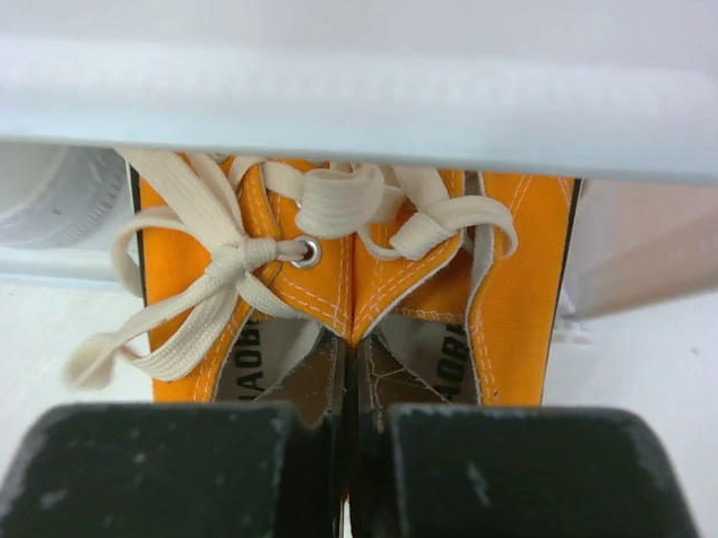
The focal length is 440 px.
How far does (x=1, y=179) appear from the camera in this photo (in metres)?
0.164

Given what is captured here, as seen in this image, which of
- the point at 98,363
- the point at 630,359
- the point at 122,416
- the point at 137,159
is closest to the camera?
the point at 122,416

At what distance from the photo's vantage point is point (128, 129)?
65 millimetres

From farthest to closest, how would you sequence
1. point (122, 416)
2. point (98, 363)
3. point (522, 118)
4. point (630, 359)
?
point (630, 359) > point (98, 363) > point (522, 118) > point (122, 416)

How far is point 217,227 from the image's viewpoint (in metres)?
0.114

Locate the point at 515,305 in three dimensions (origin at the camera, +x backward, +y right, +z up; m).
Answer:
(-0.121, 0.043, -0.010)

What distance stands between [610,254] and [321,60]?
117 mm

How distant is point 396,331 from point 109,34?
0.097 m

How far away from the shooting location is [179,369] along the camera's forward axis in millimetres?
120

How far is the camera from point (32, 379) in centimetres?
21.7

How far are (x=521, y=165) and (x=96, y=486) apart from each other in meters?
0.059

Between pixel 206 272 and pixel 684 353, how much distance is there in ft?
0.715

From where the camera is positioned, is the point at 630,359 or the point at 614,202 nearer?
the point at 614,202

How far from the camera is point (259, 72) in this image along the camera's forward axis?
6.5 centimetres

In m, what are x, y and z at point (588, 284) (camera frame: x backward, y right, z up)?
(-0.156, 0.081, -0.005)

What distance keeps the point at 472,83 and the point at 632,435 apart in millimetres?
49

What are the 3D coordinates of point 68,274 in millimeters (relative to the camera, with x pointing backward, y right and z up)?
(-216, -143, -3)

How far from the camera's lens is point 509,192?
119mm

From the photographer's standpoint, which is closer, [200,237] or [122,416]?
[122,416]

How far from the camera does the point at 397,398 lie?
8.0 cm

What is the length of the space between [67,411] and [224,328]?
85mm

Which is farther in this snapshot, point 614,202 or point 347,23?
point 614,202

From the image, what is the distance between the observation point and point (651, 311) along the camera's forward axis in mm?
211
